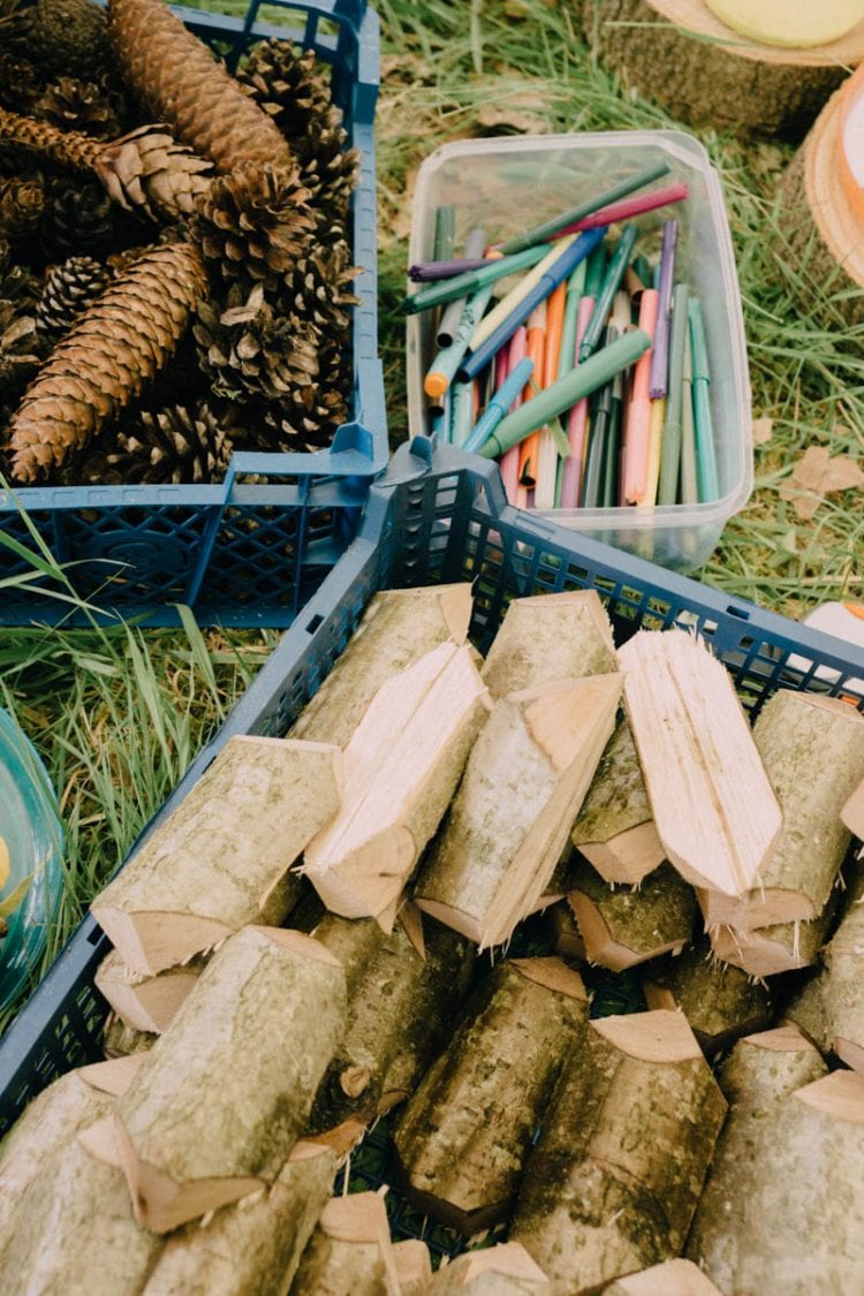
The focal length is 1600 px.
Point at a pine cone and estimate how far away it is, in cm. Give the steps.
Pixel: (105, 358)
Edges: (14, 475), (194, 249)
Apparent size = sqrt((194 - 14)^2 + (475 - 249)^2) = 289 px
Physical size: about 16.1 cm
Depth = focal length * physical size / apparent size = 1600 * 16.1 / 289 = 89.1 cm
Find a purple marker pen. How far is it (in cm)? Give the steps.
Pixel: (664, 313)
Edges: (656, 400), (672, 220)
Apparent size = sqrt((672 - 656)^2 + (400 - 220)^2) = 181 px
Physical size: about 12.1 cm
Depth = focal length * physical size / apparent size = 1600 * 12.1 / 181 = 107.0 cm
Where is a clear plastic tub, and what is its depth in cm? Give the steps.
Pixel: (703, 263)
Edges: (523, 138), (726, 520)
Apparent size = sqrt((726 - 523)^2 + (520 - 138)^2) = 433 px
Physical size: about 30.6 cm
Depth = focal length * physical size / apparent size = 1600 * 30.6 / 433 = 113.1 cm
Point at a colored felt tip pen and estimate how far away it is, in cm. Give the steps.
Pixel: (584, 209)
Edges: (499, 250), (667, 165)
Apparent size = sqrt((667 - 499)^2 + (250 - 165)^2) = 188 px
Physical size: about 13.2 cm
Depth = focal length * physical size / apparent size = 1600 * 13.2 / 188 = 112.3 cm
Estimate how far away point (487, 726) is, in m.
0.806
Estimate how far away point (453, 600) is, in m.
0.871
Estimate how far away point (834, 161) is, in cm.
118.9
